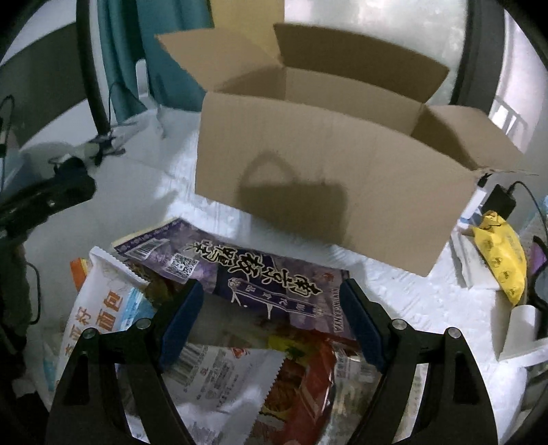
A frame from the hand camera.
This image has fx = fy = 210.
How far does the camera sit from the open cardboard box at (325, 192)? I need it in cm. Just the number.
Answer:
17.5
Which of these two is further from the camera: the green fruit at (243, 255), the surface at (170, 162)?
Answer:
no green fruit in this image
